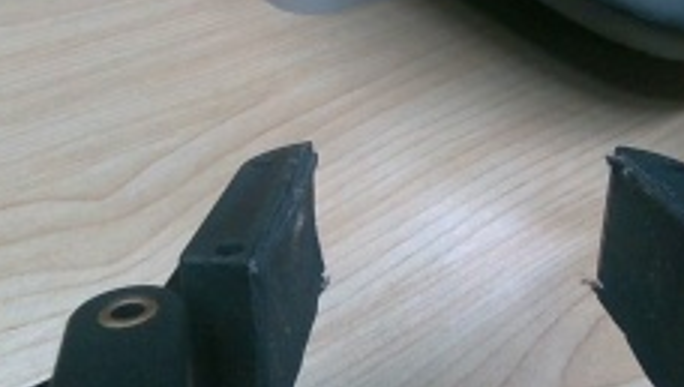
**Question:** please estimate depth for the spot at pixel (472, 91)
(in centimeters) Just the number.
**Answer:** 22.5

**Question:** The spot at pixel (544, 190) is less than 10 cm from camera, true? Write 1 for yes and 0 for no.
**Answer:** 0

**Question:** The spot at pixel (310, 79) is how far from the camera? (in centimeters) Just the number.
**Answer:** 23.3

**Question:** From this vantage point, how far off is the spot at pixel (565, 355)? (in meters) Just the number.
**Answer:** 0.163

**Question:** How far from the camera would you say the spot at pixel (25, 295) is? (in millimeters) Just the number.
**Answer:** 187

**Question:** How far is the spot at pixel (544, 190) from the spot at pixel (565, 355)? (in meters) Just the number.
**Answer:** 0.054

